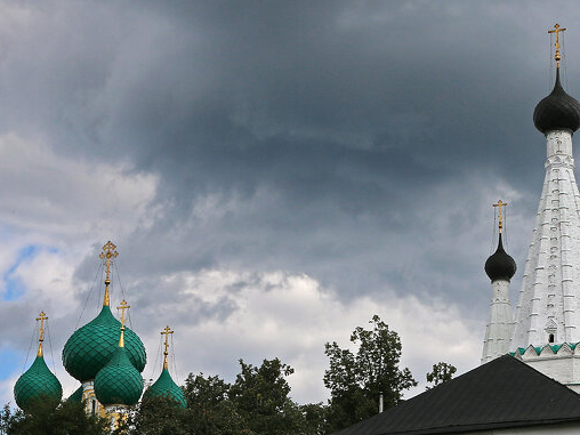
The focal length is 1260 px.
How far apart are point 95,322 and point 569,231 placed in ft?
64.4

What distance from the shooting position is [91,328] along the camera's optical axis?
171 feet

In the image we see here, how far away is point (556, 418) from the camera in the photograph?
40.4 meters

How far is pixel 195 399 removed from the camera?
1618 inches

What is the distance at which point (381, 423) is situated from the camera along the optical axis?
146 feet

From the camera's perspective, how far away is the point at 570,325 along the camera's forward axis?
160 feet

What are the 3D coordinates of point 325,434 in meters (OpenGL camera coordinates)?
(1.43, -8.73, -50.46)

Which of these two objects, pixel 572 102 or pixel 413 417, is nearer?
pixel 413 417

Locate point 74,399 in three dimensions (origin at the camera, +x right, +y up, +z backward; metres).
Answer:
(-5.54, -4.71, -33.12)

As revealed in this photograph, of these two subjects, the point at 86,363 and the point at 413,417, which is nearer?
the point at 413,417

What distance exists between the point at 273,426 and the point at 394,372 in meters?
32.5

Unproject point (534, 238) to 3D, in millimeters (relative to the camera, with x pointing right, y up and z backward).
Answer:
(10120, -830, -51588)

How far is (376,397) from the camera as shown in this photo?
193 feet

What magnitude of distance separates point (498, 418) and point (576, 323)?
8534 mm

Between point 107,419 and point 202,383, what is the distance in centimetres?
1253

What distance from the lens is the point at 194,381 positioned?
46.5 metres

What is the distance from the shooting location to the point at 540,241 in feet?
168

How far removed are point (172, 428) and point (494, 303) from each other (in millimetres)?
37256

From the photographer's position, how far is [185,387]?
48.9 m

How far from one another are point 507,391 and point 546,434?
9.14 ft

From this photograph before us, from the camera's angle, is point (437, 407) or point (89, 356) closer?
point (437, 407)
